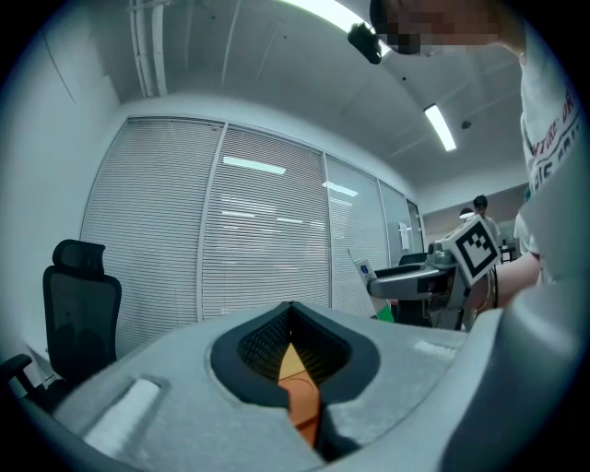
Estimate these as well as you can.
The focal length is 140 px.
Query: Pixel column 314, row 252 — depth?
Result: 1.239 metres
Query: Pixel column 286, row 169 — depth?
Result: 1.255 metres
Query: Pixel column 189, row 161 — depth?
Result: 0.886 metres
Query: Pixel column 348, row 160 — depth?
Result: 1.691 metres
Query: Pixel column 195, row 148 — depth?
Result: 0.918 metres
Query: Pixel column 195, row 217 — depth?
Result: 0.867 metres
